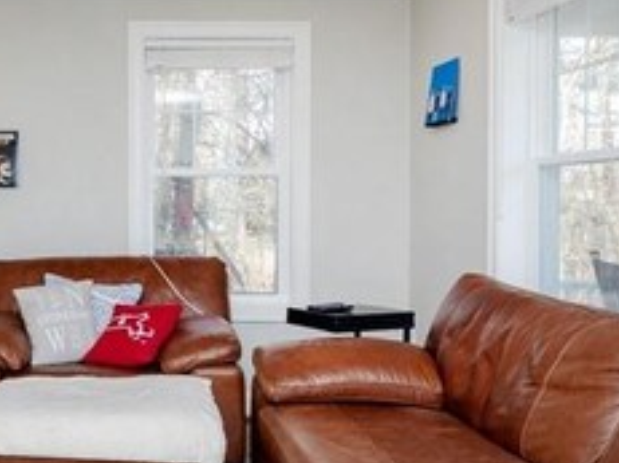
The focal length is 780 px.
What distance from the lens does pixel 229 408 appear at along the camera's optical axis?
315 centimetres

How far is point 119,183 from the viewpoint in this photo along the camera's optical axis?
4.23 meters

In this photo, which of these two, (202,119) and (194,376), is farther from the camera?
(202,119)

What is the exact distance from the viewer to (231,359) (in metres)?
3.25

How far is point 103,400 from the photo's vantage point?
8.78ft

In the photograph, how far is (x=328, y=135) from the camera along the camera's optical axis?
445 centimetres

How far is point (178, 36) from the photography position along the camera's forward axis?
4.23 m

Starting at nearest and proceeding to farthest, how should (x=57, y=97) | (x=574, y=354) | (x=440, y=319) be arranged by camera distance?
(x=574, y=354) → (x=440, y=319) → (x=57, y=97)

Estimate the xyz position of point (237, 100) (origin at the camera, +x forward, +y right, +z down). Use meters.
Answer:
(4.42, -0.43, -0.75)

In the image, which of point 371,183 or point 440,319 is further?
point 371,183

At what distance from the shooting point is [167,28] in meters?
4.21

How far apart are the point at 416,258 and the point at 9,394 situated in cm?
244

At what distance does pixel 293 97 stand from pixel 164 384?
6.64 ft

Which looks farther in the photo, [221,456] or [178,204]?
[178,204]

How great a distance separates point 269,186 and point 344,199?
1.41 ft

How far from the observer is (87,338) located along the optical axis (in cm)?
337

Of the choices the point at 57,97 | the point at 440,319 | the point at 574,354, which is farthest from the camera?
the point at 57,97

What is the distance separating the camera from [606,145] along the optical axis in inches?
123

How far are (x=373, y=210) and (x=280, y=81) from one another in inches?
35.4

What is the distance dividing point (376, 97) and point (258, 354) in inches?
80.1

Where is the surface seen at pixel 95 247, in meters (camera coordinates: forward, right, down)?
(4.23, -1.20, 0.09)

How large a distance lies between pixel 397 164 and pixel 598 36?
154 centimetres

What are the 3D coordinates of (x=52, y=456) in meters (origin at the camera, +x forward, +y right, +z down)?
(2.54, -0.86, 0.75)
